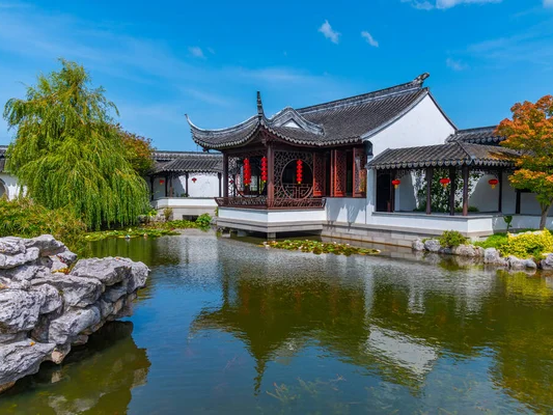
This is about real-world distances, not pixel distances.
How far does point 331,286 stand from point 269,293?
1246 mm

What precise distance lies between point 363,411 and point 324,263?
6.91 m

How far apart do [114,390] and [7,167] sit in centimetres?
1424

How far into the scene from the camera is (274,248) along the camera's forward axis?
1329cm

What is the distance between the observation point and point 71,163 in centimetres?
1511

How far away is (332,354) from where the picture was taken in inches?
210

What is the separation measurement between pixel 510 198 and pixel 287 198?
757cm

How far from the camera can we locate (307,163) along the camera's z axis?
16492mm

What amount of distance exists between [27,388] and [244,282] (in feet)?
15.6

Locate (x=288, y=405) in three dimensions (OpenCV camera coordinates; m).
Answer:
(0.12, 1.82, 4.20)

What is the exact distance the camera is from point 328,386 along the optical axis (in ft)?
14.9

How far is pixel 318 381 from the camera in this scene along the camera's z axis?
4.66 m

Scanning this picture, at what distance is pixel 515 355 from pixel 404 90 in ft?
45.4

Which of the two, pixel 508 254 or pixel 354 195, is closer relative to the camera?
pixel 508 254

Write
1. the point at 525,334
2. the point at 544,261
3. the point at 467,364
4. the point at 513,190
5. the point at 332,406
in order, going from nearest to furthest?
the point at 332,406, the point at 467,364, the point at 525,334, the point at 544,261, the point at 513,190

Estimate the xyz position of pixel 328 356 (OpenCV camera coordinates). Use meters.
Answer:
(0.60, 1.73, 5.28)

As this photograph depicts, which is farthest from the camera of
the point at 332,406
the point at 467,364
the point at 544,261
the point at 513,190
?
the point at 513,190

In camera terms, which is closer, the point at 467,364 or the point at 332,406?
the point at 332,406

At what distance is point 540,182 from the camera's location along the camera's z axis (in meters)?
11.7

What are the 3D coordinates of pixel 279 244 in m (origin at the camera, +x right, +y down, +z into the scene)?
(0.10, 1.12, 13.84)

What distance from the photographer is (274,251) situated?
12.7m

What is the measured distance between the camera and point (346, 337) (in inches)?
231

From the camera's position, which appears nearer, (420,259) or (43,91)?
(420,259)
